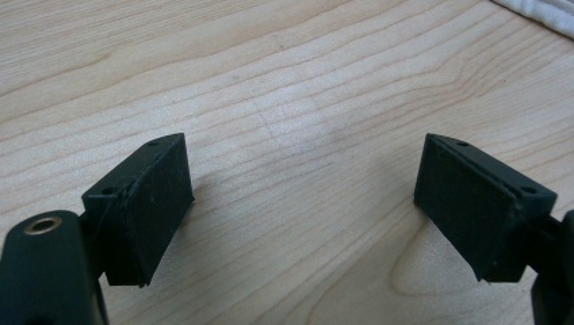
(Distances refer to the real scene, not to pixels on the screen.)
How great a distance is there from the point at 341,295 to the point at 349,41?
0.335ft

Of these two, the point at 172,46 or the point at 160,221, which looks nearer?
the point at 160,221

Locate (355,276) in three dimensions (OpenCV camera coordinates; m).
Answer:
(0.021, 0.035, 0.089)

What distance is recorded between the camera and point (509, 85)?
0.12 metres

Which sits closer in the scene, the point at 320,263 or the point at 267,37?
the point at 320,263

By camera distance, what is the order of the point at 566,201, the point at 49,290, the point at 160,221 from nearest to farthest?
1. the point at 49,290
2. the point at 160,221
3. the point at 566,201

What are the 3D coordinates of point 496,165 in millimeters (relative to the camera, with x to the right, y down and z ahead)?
(48, 1, 67)

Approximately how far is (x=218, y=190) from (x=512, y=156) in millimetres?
107

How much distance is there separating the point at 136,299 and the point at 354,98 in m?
0.10

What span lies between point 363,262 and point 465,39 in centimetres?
11.0

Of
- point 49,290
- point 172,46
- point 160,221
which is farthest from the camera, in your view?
point 172,46

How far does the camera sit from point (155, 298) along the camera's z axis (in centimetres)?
8.5

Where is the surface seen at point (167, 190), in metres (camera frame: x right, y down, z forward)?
(-0.031, 0.007, 0.077)

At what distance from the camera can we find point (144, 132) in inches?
4.24

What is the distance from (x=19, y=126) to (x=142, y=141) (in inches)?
1.83

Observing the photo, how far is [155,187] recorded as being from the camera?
7.1 cm

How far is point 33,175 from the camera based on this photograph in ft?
0.33

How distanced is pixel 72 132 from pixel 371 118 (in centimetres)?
11.2

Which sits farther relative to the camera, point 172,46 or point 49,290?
point 172,46

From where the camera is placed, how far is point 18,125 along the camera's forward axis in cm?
10.7

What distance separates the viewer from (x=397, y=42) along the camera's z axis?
129 millimetres

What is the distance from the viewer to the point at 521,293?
8.8 centimetres

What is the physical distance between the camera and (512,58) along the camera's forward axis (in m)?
0.13
